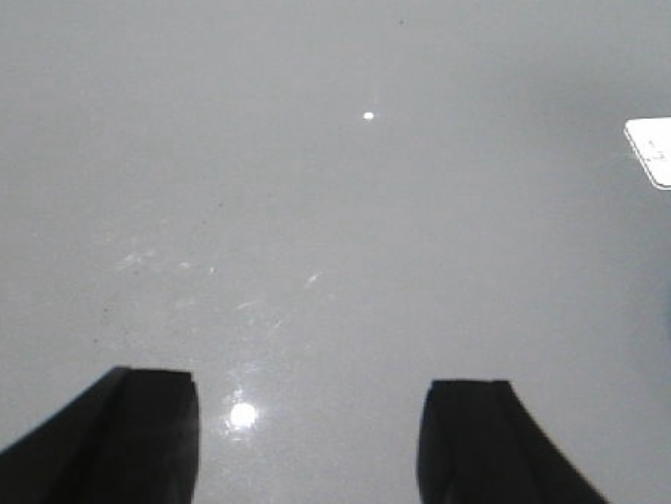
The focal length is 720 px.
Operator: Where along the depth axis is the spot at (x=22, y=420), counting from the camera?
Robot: 345 mm.
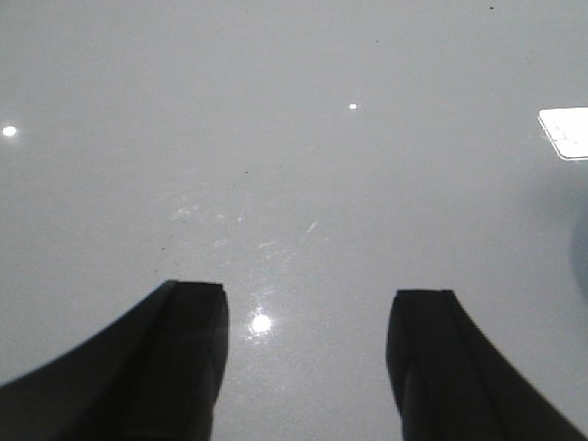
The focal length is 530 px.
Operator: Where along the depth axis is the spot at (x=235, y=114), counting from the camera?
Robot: 513 mm.
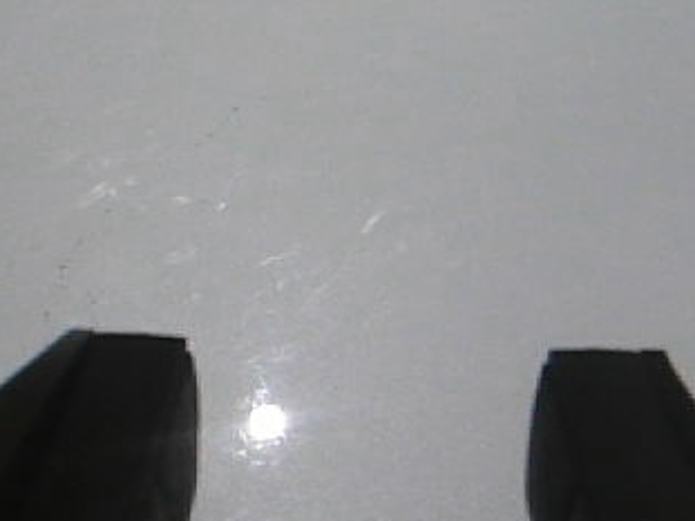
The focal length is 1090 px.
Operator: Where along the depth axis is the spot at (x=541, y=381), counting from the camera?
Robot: 112 mm.
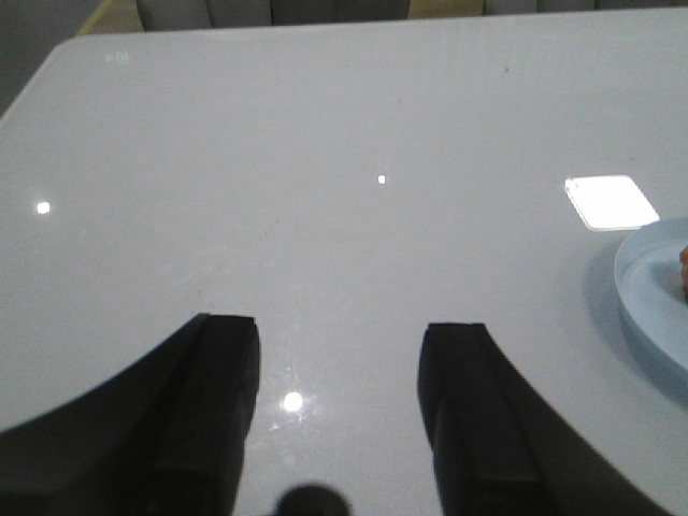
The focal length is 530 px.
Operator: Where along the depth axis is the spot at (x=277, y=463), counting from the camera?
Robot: 315 mm.
